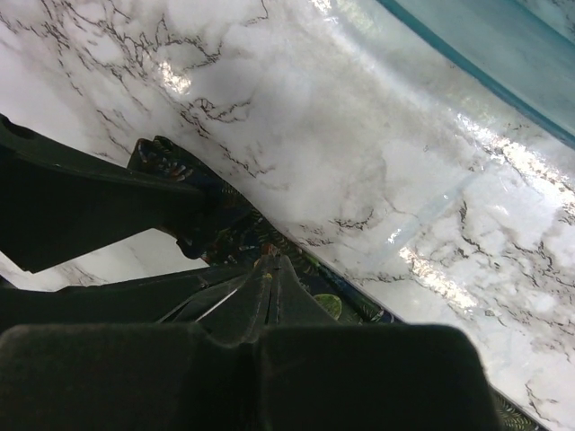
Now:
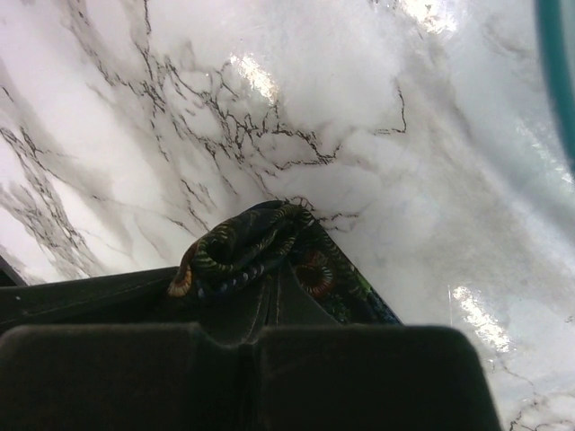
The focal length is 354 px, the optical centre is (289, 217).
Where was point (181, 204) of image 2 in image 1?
[102, 134]
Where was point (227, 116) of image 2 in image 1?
[125, 38]
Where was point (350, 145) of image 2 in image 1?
[229, 39]
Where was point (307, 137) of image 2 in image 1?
[194, 42]
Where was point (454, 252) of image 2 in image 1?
[330, 114]
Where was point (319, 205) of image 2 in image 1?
[217, 100]
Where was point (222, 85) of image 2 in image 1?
[114, 11]
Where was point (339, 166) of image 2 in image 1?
[225, 61]
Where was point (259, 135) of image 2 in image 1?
[155, 49]
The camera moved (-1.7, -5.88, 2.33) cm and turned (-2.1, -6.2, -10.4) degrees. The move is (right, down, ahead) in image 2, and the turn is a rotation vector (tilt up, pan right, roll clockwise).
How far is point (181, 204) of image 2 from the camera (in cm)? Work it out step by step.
In image 1: (102, 134)
Lens distortion: small
With the camera's turn undone = (102, 134) rotated by (2.1, 6.2, 10.4) degrees = (165, 96)
Parallax in y = 96 - 204 = -108 px
Pixels from centre = 96 - 217 = -121 px
Depth = (focal length * move down - pixels from centre * move ahead) / parallax = (354 * (-5.88) - (-121) * 2.33) / (-108) = (-2081.52 - (-281.93)) / (-108) = -1799.59 / (-108) = 16.7 cm
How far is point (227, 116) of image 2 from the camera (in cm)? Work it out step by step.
In image 1: (125, 38)
Lens distortion: small
With the camera's turn undone = (125, 38) rotated by (2.1, 6.2, 10.4) degrees = (201, 6)
Parallax in y = 6 - 116 = -110 px
Pixels from centre = 6 - 217 = -211 px
Depth = (focal length * move down - pixels from centre * move ahead) / parallax = (354 * (-5.88) - (-211) * 2.33) / (-110) = (-2081.52 - (-491.63)) / (-110) = -1589.89 / (-110) = 14.5 cm
